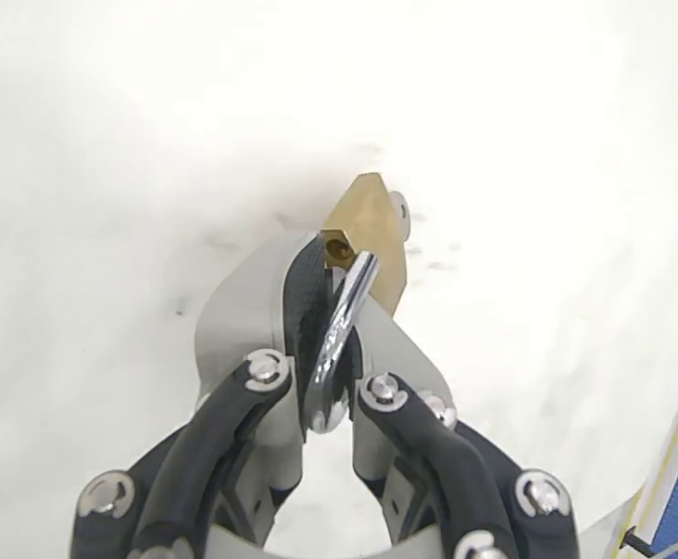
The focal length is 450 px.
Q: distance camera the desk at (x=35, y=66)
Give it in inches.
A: About 3.9 in
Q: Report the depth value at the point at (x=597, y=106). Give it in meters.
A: About 0.221 m
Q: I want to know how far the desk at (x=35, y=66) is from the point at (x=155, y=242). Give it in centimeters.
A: About 5.1 cm
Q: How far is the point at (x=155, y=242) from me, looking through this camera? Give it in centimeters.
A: About 12.5 cm
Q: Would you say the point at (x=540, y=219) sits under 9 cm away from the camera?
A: No
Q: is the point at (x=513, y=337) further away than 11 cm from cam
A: Yes
